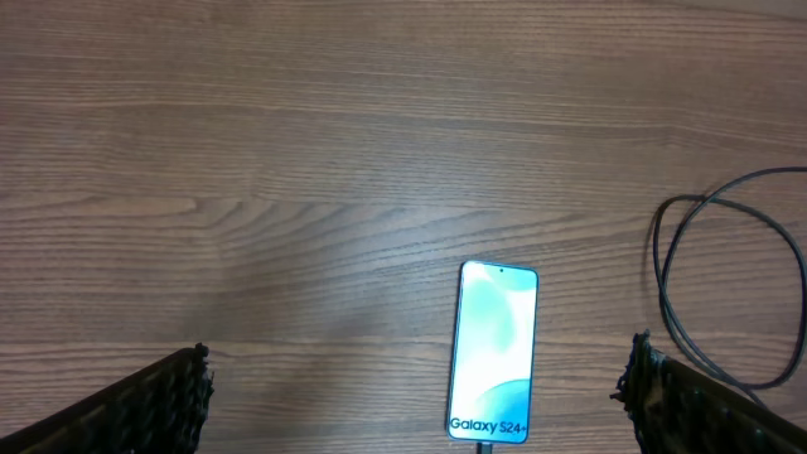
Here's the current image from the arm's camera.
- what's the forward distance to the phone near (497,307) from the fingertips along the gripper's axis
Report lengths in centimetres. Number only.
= 23.9
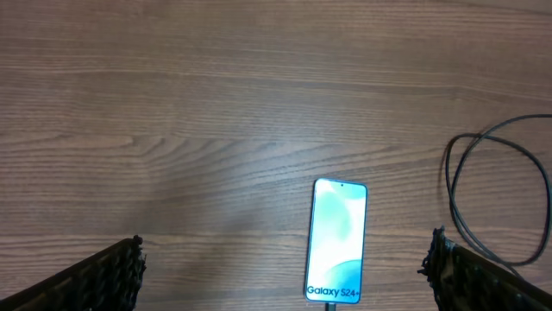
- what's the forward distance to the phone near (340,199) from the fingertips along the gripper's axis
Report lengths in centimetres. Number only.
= 24.7
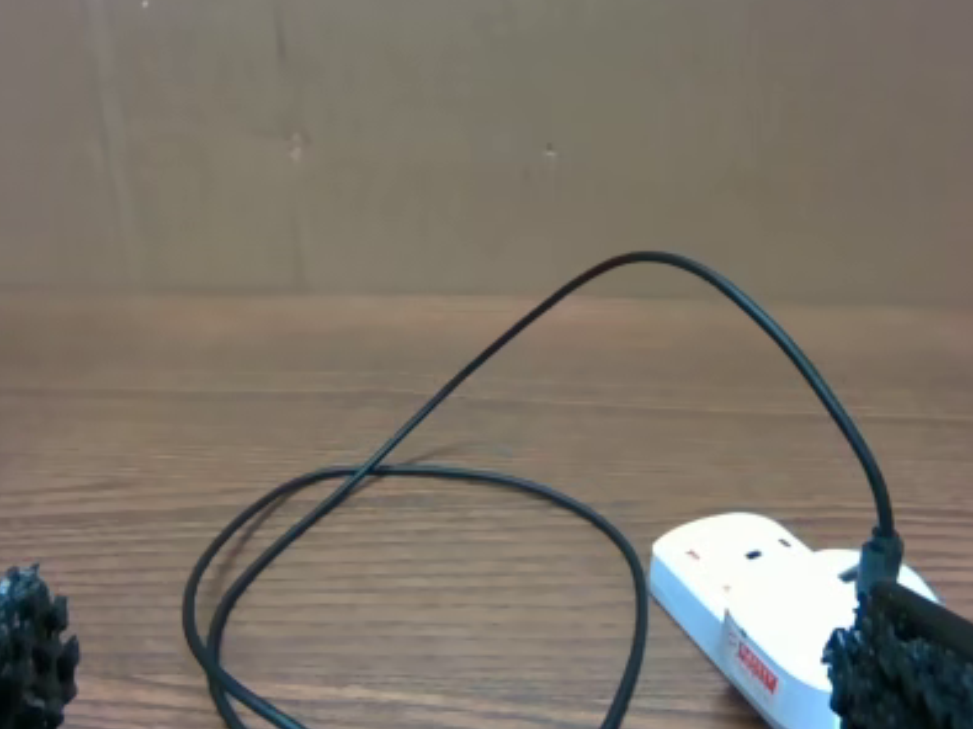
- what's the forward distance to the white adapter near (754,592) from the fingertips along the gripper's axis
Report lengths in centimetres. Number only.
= 14.2
